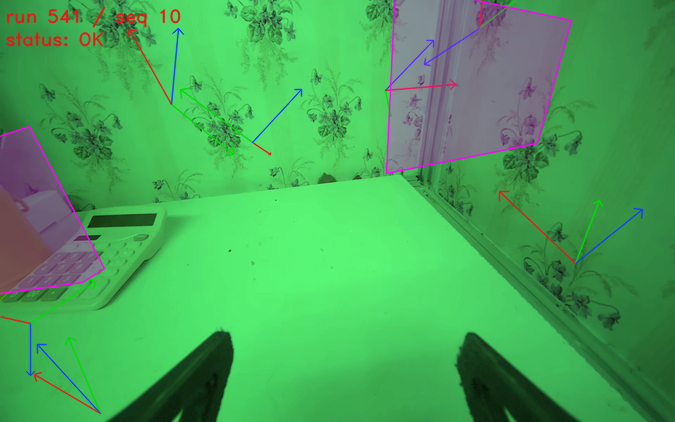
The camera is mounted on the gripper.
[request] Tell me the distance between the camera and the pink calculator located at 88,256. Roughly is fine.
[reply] About 298mm.
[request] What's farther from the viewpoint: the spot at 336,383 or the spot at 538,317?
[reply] The spot at 538,317 is more distant.
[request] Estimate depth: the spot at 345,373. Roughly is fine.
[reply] Roughly 198mm from the viewpoint.
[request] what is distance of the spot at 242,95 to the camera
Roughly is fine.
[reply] Maybe 457mm.
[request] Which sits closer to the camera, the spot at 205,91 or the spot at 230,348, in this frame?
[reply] That's the spot at 230,348.
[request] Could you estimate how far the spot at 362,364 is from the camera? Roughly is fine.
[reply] Estimated at 204mm.
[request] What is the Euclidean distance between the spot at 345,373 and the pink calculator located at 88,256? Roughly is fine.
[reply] Around 345mm.
